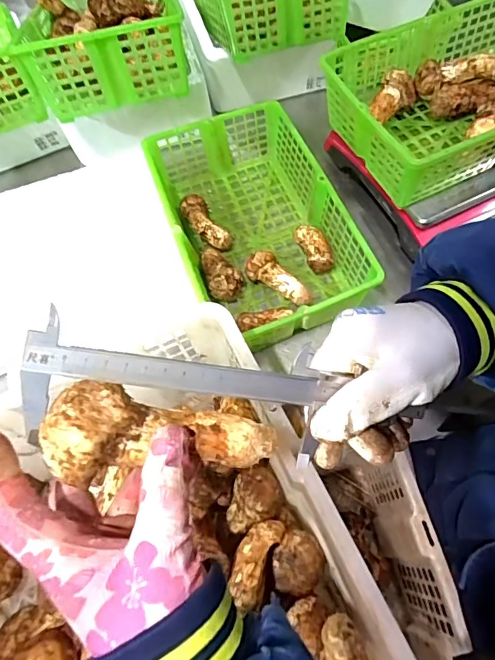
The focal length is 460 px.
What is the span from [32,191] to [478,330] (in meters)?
0.606

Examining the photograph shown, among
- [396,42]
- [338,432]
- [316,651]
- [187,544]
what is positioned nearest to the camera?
[187,544]

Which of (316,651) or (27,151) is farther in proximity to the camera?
(27,151)

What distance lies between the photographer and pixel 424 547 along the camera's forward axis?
0.485m

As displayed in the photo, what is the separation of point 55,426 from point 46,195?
50.6 cm

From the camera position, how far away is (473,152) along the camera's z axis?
1.608ft

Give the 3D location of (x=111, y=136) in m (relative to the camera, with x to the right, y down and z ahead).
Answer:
(-0.210, -0.303, 0.687)

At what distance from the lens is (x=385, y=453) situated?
27.7 cm

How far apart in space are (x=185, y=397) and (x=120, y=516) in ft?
0.952

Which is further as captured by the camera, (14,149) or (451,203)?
(14,149)

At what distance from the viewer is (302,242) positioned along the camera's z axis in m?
0.630

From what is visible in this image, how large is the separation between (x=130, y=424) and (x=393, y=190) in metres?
0.430

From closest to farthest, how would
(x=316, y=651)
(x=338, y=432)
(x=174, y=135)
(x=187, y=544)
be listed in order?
(x=187, y=544) → (x=338, y=432) → (x=316, y=651) → (x=174, y=135)

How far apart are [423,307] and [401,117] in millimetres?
453

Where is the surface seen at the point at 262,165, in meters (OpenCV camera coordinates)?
(0.026, -0.274, 0.722)

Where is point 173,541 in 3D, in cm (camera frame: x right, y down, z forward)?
(-3.2, 9.3, 22.7)

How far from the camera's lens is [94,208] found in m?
0.638

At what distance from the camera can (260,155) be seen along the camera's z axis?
2.339 ft

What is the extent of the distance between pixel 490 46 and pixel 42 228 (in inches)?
27.66

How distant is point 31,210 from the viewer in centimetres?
64.1

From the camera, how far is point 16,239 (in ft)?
2.117

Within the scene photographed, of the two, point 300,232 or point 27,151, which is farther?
point 27,151

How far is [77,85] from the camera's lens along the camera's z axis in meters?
0.557
